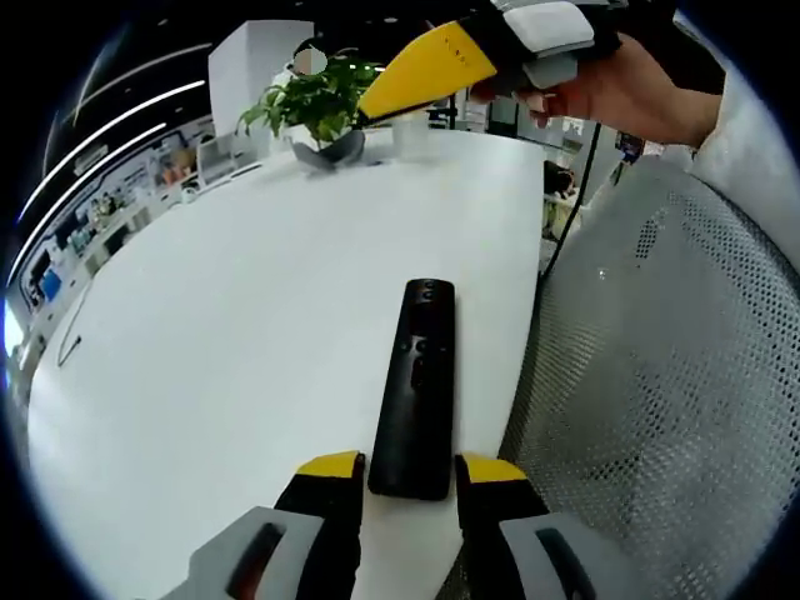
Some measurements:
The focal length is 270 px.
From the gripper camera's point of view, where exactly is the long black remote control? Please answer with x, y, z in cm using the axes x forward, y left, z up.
[10.5, 0.0, -5.7]
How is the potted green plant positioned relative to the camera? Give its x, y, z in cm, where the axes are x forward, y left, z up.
[43.5, 22.1, 49.2]
